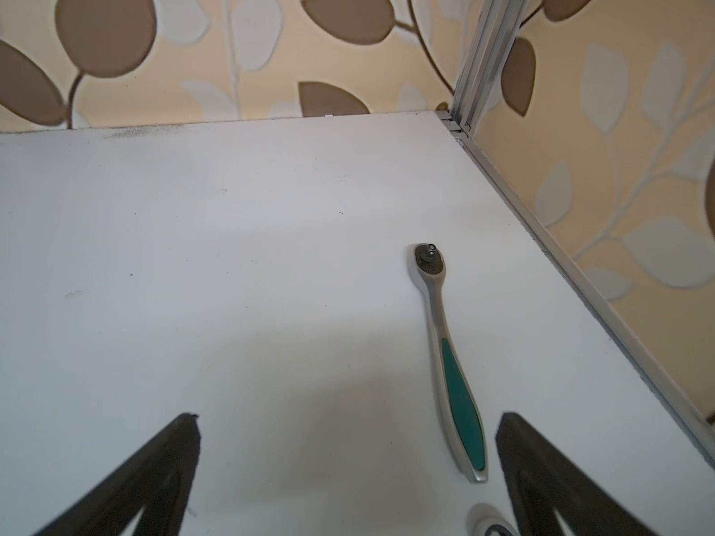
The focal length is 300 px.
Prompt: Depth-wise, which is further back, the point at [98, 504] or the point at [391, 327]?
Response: point at [391, 327]

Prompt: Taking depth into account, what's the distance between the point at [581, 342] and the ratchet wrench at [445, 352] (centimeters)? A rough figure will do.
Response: 14

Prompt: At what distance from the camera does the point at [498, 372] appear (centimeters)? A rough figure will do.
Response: 23

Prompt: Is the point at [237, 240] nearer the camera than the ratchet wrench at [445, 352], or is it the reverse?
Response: ratchet wrench at [445, 352]

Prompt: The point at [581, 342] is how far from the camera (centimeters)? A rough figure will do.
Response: 27

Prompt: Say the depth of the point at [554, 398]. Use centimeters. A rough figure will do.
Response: 23

